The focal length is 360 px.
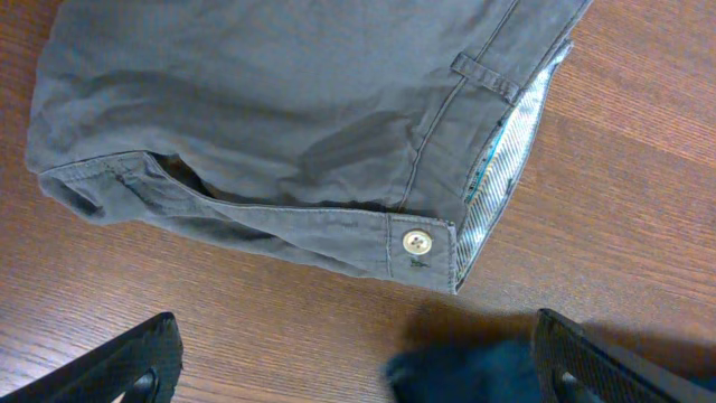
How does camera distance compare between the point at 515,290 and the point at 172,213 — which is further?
the point at 515,290

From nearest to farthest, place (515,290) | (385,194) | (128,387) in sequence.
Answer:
(128,387) < (385,194) < (515,290)

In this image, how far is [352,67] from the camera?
0.210 metres

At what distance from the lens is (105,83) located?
17.7 cm

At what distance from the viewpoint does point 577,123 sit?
269 millimetres

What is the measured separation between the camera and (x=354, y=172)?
196mm

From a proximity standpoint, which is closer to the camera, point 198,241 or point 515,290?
point 198,241

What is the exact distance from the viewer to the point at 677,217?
0.931 feet

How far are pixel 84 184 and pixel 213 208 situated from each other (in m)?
0.065

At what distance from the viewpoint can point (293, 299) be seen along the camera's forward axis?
248 mm

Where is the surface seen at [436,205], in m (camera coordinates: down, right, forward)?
(0.002, 0.042, 0.197)

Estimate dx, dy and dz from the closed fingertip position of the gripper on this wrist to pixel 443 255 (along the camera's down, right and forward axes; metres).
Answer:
(-0.005, 0.046, 0.099)

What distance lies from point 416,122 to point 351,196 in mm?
67

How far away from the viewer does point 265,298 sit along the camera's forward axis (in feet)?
0.806

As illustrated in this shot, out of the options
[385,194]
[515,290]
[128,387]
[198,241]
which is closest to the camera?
[128,387]

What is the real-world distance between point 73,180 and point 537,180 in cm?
29.2

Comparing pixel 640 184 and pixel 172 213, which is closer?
pixel 172 213

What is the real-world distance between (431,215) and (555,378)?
4.58 inches

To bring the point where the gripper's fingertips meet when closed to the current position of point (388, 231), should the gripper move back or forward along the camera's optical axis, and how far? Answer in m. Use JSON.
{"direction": "forward", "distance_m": 0.102}

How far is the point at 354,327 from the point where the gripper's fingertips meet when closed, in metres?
0.168

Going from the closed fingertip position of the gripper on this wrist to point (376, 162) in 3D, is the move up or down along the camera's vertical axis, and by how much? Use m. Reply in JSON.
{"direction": "up", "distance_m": 0.055}

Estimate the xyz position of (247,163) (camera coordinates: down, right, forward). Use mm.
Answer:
(-19, -57, 185)

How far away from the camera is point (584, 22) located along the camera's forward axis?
0.870ft

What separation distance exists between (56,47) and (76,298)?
0.151 meters

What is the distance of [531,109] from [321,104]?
0.135 meters

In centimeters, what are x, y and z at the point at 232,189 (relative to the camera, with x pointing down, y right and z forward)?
(-0.6, -6.5, 18.6)

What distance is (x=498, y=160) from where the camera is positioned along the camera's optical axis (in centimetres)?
22.9
